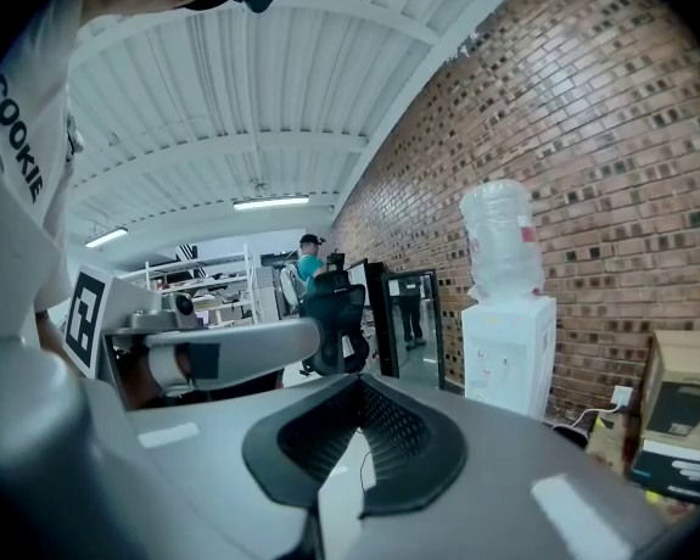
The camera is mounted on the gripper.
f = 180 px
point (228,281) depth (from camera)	2.85m
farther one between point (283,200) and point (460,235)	Point (283,200)
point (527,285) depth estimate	0.47m
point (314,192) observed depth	3.33m
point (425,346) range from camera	1.16m
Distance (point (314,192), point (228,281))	2.24m
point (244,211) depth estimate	3.22m
